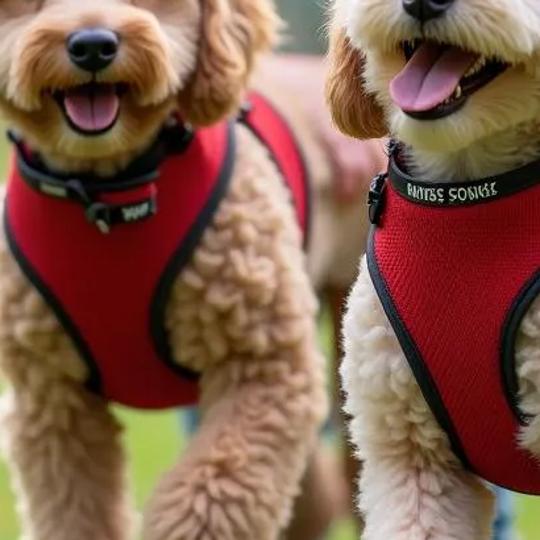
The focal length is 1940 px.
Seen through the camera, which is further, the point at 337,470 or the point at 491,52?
the point at 337,470

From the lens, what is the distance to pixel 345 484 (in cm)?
561

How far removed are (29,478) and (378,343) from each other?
1193 mm

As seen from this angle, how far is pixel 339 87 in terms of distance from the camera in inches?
144

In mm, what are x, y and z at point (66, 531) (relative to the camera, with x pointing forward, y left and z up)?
(4451, 457, -586)

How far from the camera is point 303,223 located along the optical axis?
184 inches

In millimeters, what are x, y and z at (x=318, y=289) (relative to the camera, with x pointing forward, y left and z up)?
(5011, -124, -49)

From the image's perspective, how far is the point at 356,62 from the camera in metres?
3.63

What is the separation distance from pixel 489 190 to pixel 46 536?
1.51m

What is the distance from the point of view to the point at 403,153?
3708 millimetres

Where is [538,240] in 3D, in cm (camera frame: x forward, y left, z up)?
(348, -48, 5)

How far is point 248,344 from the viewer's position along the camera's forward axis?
431 centimetres

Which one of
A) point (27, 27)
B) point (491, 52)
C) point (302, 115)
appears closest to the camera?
point (491, 52)

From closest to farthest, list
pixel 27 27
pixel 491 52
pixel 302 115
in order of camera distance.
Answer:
pixel 491 52 < pixel 27 27 < pixel 302 115

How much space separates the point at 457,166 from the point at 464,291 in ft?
0.80

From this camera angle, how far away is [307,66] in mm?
5241

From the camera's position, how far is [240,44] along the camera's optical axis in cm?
439

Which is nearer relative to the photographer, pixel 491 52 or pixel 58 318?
pixel 491 52

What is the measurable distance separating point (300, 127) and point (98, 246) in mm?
838

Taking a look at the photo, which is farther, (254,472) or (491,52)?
(254,472)

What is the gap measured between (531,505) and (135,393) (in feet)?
10.1

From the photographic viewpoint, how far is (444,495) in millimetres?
3632

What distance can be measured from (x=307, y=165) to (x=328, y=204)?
0.16 m
